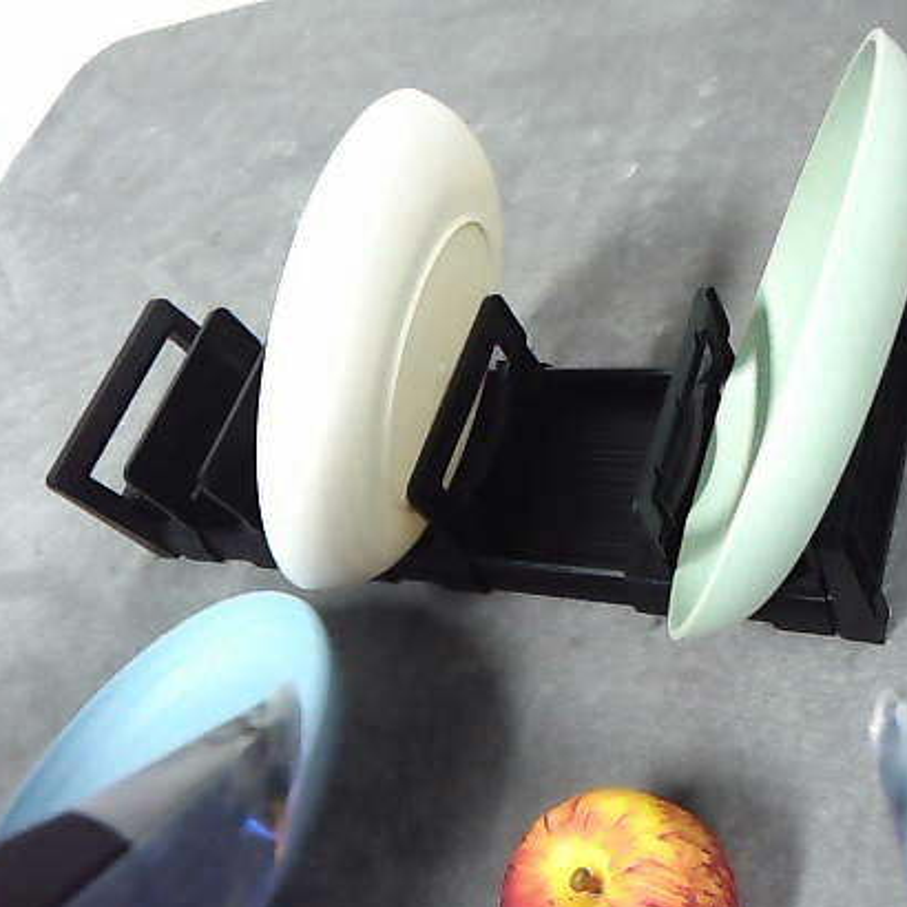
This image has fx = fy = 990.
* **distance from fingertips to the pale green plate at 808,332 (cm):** 13.7
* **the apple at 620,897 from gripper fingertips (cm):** 18.3
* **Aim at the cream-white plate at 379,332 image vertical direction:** up
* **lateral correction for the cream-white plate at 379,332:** left
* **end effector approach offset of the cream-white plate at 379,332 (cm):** 21.2
